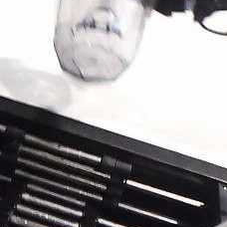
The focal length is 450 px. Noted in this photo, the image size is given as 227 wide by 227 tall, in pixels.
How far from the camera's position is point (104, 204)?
462 mm

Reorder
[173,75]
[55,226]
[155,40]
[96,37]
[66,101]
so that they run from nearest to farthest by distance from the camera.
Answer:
[96,37] → [55,226] → [66,101] → [173,75] → [155,40]

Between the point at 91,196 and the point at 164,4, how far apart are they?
0.682ft

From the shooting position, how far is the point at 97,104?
1.684 feet

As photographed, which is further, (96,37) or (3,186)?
(3,186)

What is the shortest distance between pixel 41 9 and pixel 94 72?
345 mm

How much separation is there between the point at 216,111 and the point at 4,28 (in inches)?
11.66

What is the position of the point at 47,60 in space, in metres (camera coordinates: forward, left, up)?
(0.560, 0.083, 0.067)

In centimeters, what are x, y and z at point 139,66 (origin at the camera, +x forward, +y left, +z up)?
(61.1, -3.4, 6.4)

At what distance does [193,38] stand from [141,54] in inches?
5.36

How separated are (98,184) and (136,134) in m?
0.07

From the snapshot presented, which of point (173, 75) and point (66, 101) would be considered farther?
point (173, 75)

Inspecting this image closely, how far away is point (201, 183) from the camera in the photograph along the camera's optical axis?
45.1cm

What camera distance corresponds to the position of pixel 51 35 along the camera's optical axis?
61.4cm

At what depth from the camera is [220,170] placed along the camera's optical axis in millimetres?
463

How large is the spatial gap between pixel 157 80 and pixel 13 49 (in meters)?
0.19

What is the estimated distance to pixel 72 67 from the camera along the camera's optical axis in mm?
361

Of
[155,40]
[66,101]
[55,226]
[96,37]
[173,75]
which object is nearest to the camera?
[96,37]

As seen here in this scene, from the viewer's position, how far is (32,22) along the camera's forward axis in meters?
0.63

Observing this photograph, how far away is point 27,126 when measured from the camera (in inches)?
17.70

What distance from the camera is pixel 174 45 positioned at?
694mm

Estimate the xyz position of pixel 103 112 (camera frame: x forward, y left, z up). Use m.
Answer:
(0.502, 0.012, 0.001)

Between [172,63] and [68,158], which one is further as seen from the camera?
[172,63]
